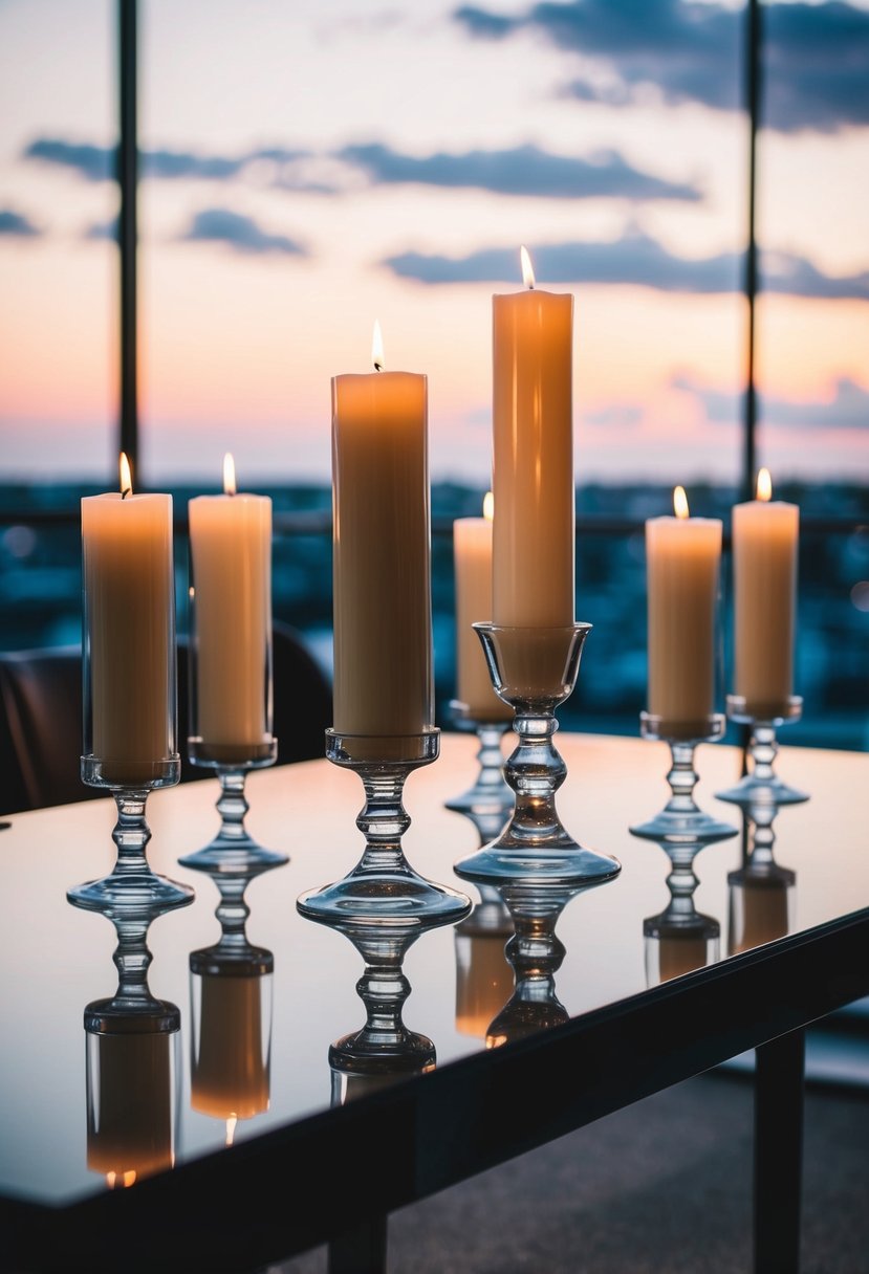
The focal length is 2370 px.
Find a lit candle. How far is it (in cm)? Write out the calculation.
Pixel: (383, 554)
Opposite edges: (378, 329), (383, 734)
Span in pixels = √((383 - 378)² + (734 - 329)²) = 405 px
Real span ≈ 22.0 cm
Distance = focal length × real span / span in pixels = 2370 × 22.0 / 405 = 128.7 cm
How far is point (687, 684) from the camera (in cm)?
158.2
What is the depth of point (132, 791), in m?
1.332
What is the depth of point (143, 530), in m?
1.344
